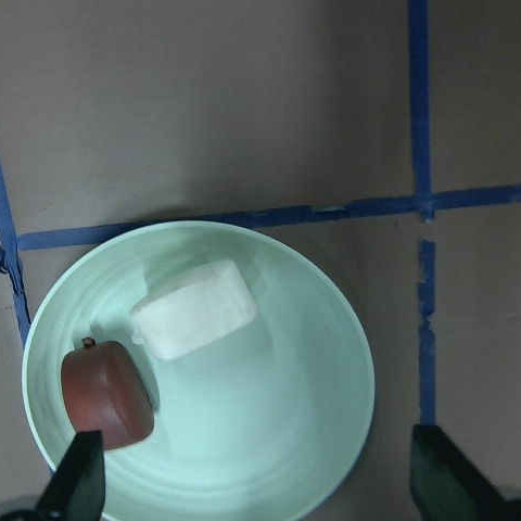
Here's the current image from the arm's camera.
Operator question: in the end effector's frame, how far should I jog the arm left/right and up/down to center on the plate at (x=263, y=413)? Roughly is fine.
1 in right, 2 in down
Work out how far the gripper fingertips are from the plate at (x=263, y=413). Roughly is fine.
6 in
